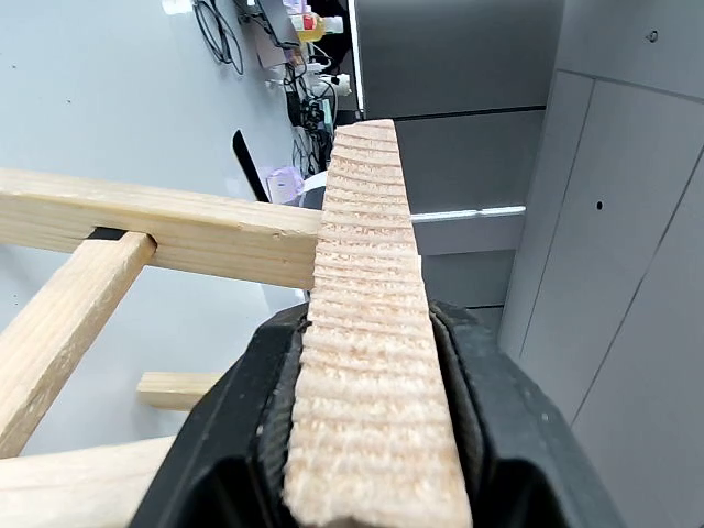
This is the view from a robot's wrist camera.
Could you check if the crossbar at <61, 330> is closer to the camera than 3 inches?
No
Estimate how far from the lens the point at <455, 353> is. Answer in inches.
2.6
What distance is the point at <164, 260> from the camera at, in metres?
0.144
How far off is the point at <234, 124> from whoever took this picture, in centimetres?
58.2
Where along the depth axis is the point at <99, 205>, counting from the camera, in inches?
5.2
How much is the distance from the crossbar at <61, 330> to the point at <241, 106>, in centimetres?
63.9
